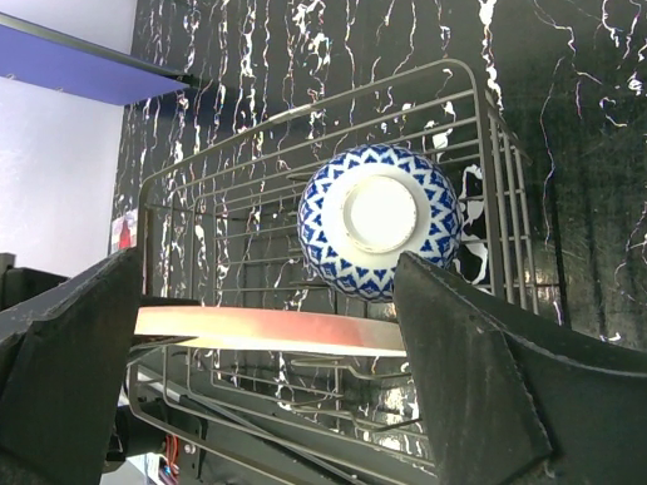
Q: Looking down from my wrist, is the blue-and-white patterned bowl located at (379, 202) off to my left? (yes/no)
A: no
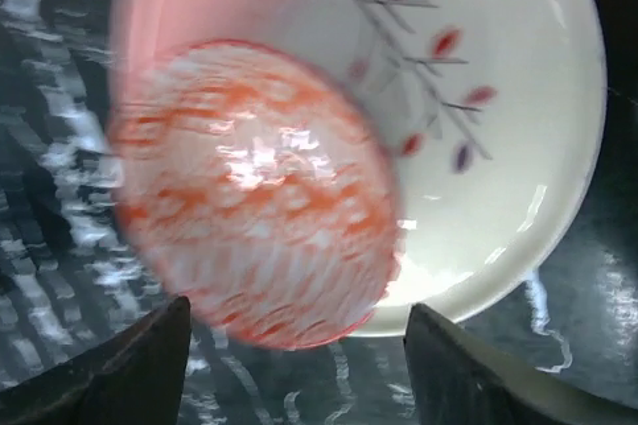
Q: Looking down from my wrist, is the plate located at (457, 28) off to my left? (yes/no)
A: no
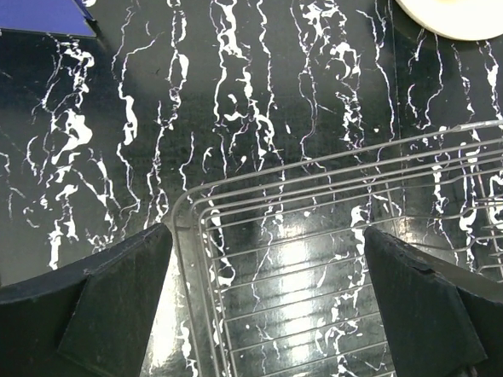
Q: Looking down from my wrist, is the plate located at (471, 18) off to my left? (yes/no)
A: no
